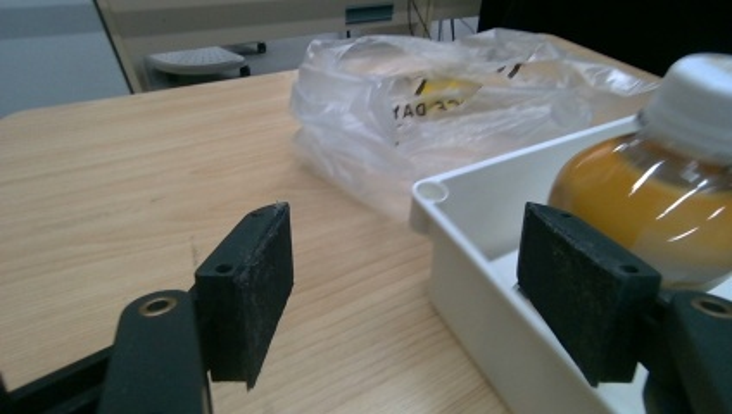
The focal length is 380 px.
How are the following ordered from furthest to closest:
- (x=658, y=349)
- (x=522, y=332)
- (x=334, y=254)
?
(x=334, y=254) > (x=522, y=332) > (x=658, y=349)

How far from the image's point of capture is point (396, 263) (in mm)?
264

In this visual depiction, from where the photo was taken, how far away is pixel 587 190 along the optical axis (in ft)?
0.401

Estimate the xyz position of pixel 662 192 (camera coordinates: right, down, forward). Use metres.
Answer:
(0.085, -0.004, 0.107)

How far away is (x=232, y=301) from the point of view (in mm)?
69

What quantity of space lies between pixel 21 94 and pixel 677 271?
1.578m

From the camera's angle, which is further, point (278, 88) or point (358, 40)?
point (278, 88)

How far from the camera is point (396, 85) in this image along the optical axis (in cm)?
37.9

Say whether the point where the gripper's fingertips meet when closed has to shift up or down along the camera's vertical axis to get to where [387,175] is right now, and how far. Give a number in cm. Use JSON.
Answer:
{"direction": "up", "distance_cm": 2.6}

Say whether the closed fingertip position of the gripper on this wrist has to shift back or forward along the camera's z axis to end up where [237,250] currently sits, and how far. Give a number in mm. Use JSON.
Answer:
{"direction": "back", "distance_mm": 37}

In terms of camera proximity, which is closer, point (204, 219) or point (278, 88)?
point (204, 219)

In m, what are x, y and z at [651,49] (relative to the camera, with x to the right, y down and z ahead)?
(0.929, -0.516, 1.210)

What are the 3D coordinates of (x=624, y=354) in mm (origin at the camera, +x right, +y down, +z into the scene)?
(48, 28, 70)

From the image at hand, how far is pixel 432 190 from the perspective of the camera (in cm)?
20.4

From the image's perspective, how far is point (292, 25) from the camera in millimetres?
1396

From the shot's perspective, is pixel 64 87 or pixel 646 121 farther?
pixel 64 87

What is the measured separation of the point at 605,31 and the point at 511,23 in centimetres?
32.1

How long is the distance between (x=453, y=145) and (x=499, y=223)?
6.9cm

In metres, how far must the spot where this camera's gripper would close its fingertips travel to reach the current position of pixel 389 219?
0.183

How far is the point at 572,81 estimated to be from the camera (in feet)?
1.209

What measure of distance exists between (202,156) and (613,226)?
1.086 feet

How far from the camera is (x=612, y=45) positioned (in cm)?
131.6

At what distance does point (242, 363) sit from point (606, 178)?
4.61 inches

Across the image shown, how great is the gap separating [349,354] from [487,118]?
0.165 metres

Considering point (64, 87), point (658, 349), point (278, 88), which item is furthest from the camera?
point (64, 87)

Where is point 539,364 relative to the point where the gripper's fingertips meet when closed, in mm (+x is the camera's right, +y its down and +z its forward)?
(61, 57, 38)

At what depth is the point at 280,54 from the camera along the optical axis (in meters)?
2.104
